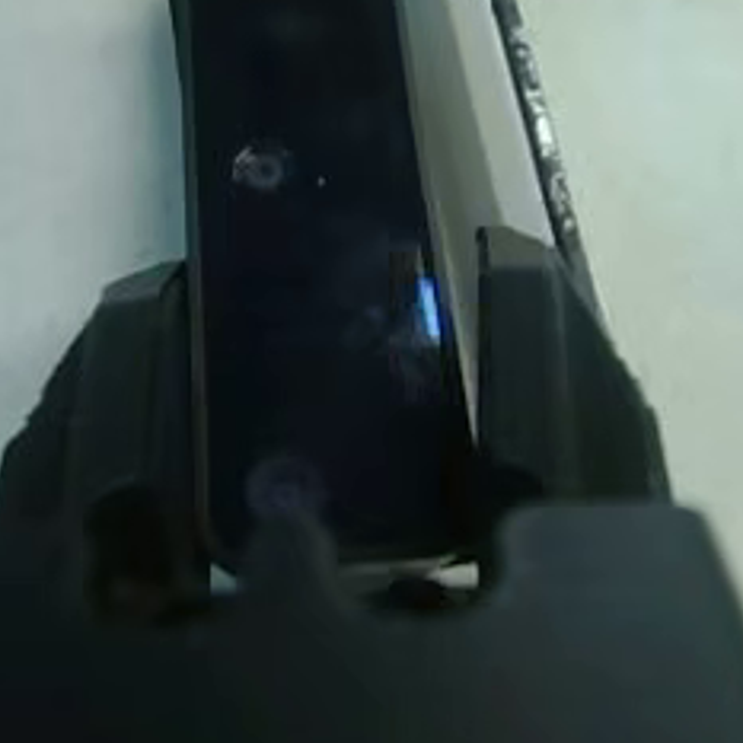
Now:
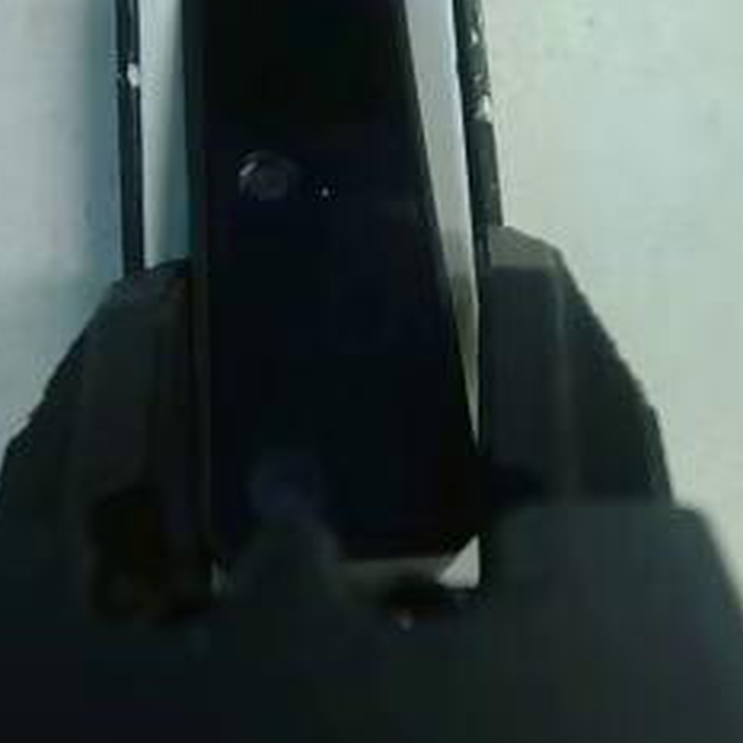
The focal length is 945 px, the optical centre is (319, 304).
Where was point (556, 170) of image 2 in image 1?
[595, 111]
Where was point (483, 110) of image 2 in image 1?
[501, 37]
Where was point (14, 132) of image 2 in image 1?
[88, 143]
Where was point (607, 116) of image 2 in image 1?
[638, 56]
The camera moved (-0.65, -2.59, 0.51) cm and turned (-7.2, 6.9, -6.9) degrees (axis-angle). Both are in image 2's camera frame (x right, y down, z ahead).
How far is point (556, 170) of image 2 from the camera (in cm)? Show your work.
Same point in image 1: (595, 111)
Lens distortion: small
With the camera's turn undone = (595, 111) rotated by (7.2, -6.9, 6.9) degrees = (510, 20)
Disparity in y = 20 − 170 = -150 px
Pixels from centre = 20 − 304 = -284 px
Depth = (focal length × move down − pixels from centre × move ahead) ÷ disparity = (945 × (-2.59) − (-284) × 0.51) ÷ (-150) = (-2447.55 − (-144.84)) ÷ (-150) = -2302.71 ÷ (-150) = 15.4 cm
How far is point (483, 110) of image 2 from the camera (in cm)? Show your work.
Same point in image 1: (501, 37)
Lens distortion: small
With the camera's turn undone = (501, 37) rotated by (7.2, -6.9, 6.9) degrees = (429, -72)
Disparity in y = -72 − 110 = -182 px
Pixels from centre = -72 − 304 = -376 px
Depth = (focal length × move down − pixels from centre × move ahead) ÷ disparity = (945 × (-2.59) − (-376) × 0.51) ÷ (-182) = (-2447.55 − (-191.76)) ÷ (-182) = -2255.79 ÷ (-182) = 12.4 cm
